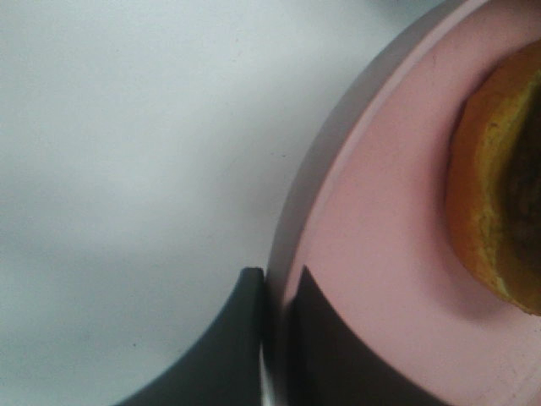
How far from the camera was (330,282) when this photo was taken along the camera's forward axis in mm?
117

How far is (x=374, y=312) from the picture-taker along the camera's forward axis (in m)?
0.13

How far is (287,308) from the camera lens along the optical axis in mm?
95

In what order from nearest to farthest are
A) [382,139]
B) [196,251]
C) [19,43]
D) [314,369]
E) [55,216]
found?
[314,369] → [382,139] → [19,43] → [55,216] → [196,251]

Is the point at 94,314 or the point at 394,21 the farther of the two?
the point at 394,21

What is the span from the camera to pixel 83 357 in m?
0.20

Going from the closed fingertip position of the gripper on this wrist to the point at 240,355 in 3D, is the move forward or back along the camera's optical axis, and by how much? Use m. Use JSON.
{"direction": "back", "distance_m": 0.047}

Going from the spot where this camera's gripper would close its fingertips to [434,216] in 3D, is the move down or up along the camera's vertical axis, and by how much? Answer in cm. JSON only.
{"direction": "up", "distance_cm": 2.2}

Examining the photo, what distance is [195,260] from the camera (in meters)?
0.21

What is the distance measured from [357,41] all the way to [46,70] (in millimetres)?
148

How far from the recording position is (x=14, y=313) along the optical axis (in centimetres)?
18.1

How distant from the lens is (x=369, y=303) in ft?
0.41

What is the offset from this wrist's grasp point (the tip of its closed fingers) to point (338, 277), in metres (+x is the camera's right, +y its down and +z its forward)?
(0.019, -0.006, -0.003)

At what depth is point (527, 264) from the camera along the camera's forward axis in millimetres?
124

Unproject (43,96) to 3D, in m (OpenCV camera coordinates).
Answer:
(-0.088, -0.035, 0.164)

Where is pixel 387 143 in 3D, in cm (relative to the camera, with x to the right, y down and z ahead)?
(3.2, -1.2, 11.4)

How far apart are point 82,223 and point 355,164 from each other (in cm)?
12.9

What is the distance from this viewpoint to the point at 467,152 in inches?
4.78

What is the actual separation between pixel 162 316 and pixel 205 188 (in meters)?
0.07

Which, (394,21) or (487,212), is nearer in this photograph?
(487,212)

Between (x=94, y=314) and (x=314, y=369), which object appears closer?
(x=314, y=369)

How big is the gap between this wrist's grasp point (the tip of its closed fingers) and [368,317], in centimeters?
3.0

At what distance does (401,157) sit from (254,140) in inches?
4.13

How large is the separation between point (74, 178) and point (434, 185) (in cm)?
14.1

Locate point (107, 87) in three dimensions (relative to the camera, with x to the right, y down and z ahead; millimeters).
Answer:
(-67, -41, 174)

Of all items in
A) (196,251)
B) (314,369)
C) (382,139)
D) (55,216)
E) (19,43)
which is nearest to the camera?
(314,369)
